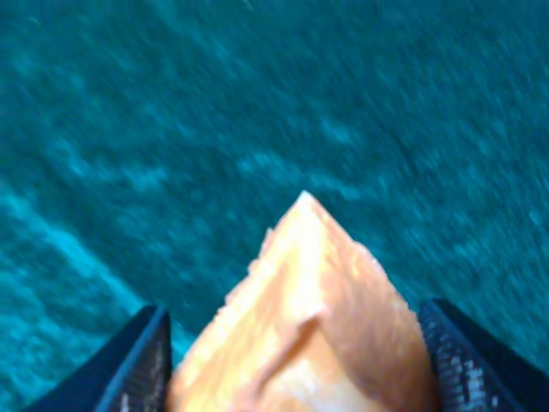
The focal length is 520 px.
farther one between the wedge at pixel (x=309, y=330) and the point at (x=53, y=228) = The point at (x=53, y=228)
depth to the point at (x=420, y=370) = 10.1cm
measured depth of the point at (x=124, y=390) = 7.9cm
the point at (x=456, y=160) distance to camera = 22.4cm
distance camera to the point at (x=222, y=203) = 23.2cm
